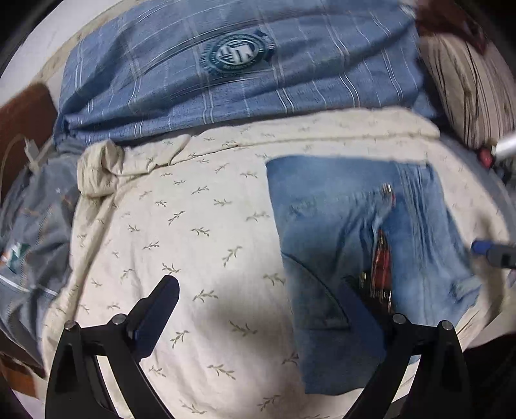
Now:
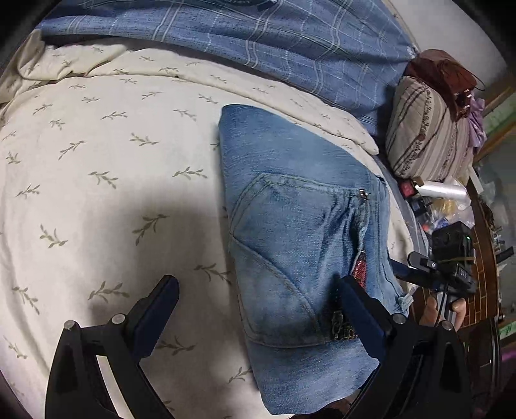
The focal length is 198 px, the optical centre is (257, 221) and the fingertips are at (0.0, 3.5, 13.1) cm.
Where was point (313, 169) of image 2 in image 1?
[336, 185]
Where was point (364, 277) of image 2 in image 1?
[387, 267]
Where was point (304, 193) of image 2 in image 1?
[324, 207]
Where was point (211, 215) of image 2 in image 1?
[273, 240]
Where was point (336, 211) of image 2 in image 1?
[357, 213]
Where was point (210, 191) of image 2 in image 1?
[272, 224]
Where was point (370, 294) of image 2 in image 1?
[397, 285]
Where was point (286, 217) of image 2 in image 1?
[309, 230]
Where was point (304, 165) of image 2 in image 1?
[326, 186]
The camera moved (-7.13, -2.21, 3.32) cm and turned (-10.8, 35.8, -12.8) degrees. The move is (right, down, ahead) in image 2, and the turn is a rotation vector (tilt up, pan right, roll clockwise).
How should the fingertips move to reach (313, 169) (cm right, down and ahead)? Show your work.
Same point in image 1: (336, 185)
Lens distortion: small
Corrected for the turn = (336, 185) rotated by (10.8, -35.8, 12.8) degrees = (219, 152)
Parallax in x = 219 - 313 = -94 px
Pixels from centre = 219 - 257 = -38 px
Depth = (focal length * move right - pixels from centre * move ahead) / parallax = (198 * (-7.13) - (-38) * 3.32) / (-94) = (-1411.74 - (-126.16)) / (-94) = -1285.58 / (-94) = 13.7 cm
Right of the camera: about 4.1 cm
Down from the camera: about -3.8 cm
From the fingertips = (right, down, depth) - fingertips = (4.1, -3.8, 13.7) - (0.0, 3.5, 13.1) = (4.1, -7.3, 0.6) cm
Would closing now pinch that exact spot? no
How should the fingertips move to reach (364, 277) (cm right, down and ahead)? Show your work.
Same point in image 1: (387, 267)
Lens distortion: large, but it has little effect on this depth
Corrected for the turn = (387, 267) rotated by (10.8, -35.8, 12.8) degrees = (241, 234)
Parallax in x = 241 - 364 = -123 px
Pixels from centre = 241 - 257 = -16 px
Depth = (focal length * move right - pixels from centre * move ahead) / parallax = (198 * (-7.13) - (-16) * 3.32) / (-123) = (-1411.74 - (-53.12)) / (-123) = -1358.62 / (-123) = 11.0 cm
Right of the camera: about 6.8 cm
Down from the camera: about 3.6 cm
From the fingertips = (right, down, depth) - fingertips = (6.8, 3.6, 11.0) - (0.0, 3.5, 13.1) = (6.8, 0.1, -2.1) cm
Would closing now pinch that exact spot? no
